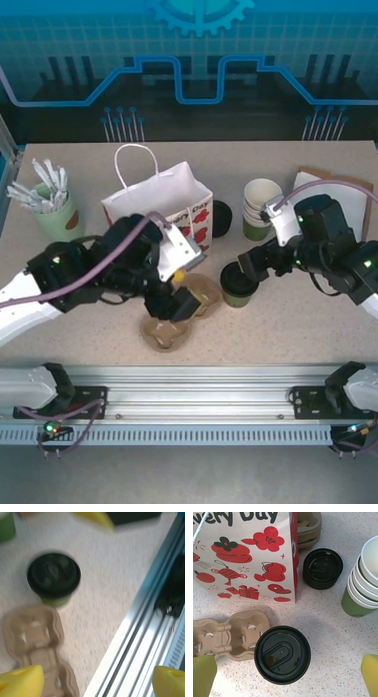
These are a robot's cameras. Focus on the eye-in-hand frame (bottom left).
Would you need to slide right to line up with the brown pulp cup carrier at column 38, row 651? Reply YES or NO.

NO

What left-right and up-down translation of the end effector aligns it with the takeout coffee at column 54, row 575, leaving depth alone?

left by 71 millimeters, up by 6 millimeters

Along the approach direction, how far must the gripper still advance to reach the takeout coffee at column 54, row 575?

195 millimeters

How far does the TCP still need to travel forward to reach the level of the brown pulp cup carrier at column 38, row 651?

168 millimeters

